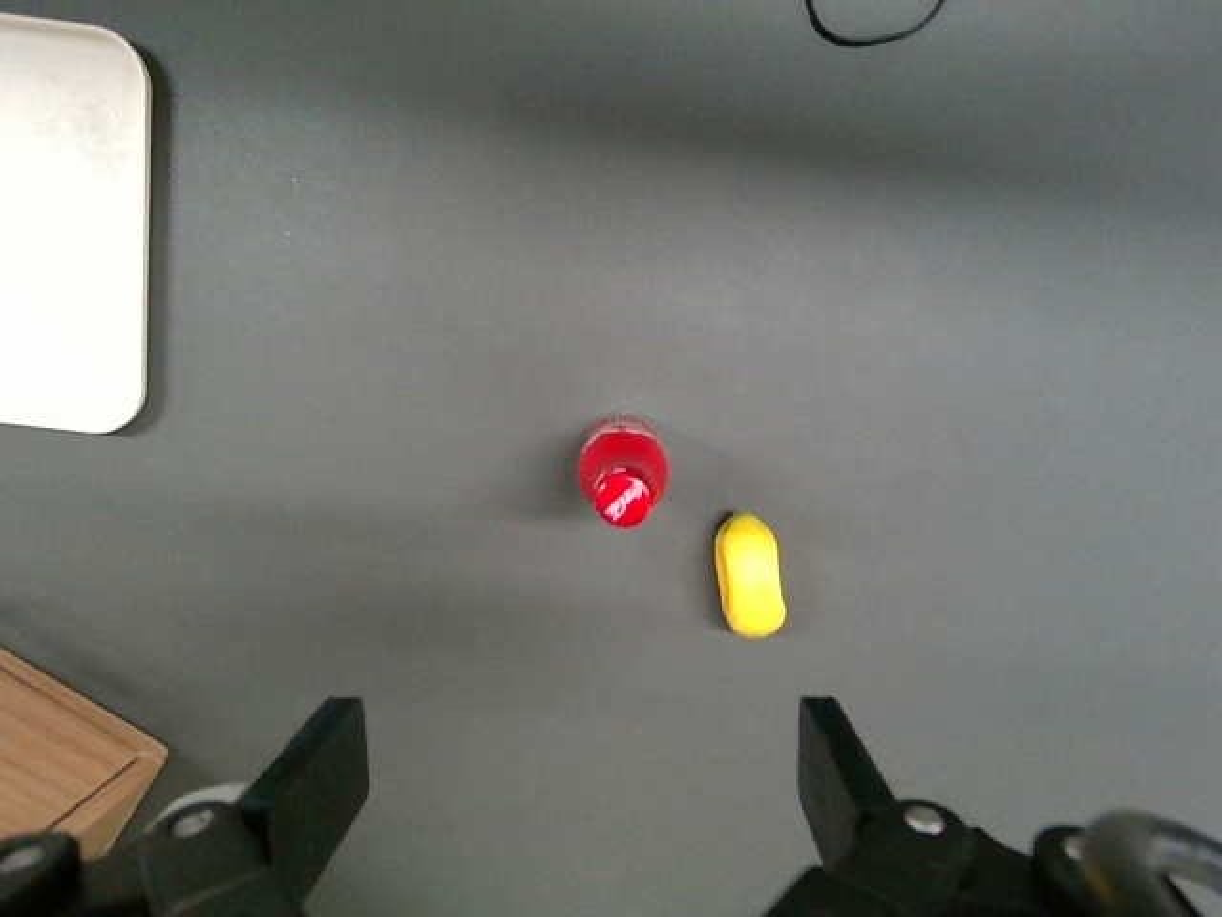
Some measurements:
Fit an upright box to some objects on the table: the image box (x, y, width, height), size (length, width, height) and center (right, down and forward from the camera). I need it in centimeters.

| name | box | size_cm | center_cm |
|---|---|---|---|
| red bottle | [579, 415, 91, 112] | [4.7, 4.1, 18.4] | [0.6, -0.2, 43.8] |

